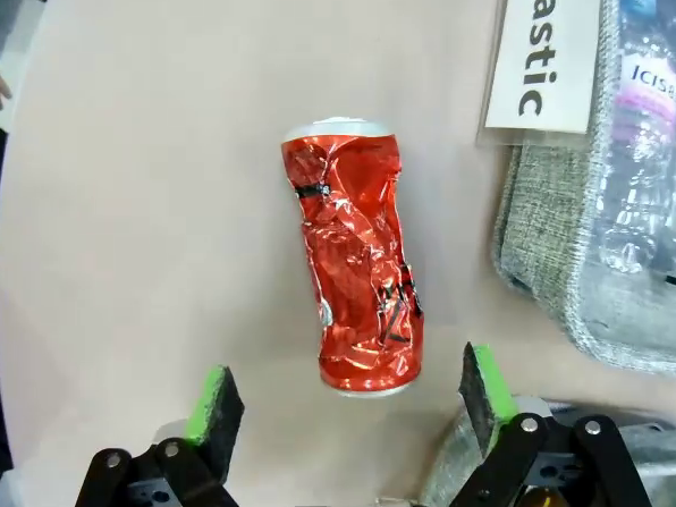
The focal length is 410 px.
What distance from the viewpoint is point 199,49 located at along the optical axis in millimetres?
202

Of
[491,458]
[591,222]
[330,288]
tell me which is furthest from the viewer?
[330,288]

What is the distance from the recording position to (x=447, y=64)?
202 millimetres

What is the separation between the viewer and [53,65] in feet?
0.659

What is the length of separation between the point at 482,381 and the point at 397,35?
17.8 centimetres

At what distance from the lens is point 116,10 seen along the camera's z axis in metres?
0.196

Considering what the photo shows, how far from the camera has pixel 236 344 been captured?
0.228 m

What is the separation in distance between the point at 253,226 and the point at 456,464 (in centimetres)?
17.8

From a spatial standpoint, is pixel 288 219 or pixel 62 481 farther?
pixel 62 481

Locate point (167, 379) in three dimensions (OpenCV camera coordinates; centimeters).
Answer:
(-10.6, 7.8, 23.2)

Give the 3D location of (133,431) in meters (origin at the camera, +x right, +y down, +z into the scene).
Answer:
(-0.140, 0.122, 0.239)

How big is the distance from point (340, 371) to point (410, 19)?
0.610 feet

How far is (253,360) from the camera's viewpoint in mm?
229

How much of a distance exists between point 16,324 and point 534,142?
0.344 m

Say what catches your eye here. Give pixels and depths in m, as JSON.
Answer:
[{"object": "red can", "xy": [354, 260], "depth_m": 0.178}]

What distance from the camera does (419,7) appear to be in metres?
0.197

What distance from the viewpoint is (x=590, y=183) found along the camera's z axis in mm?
128

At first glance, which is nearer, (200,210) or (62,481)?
(200,210)
